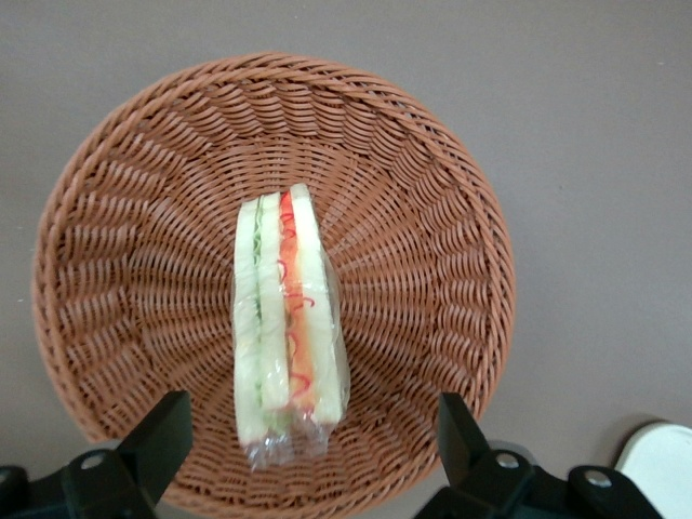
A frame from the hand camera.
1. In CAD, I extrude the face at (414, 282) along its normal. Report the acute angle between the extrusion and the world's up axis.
about 5°
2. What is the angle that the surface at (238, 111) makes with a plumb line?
about 26°
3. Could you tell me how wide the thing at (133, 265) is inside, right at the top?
about 27.1 cm
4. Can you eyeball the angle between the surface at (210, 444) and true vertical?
about 40°
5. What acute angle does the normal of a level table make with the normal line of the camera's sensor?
about 6°
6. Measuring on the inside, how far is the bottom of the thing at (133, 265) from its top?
about 4.8 cm
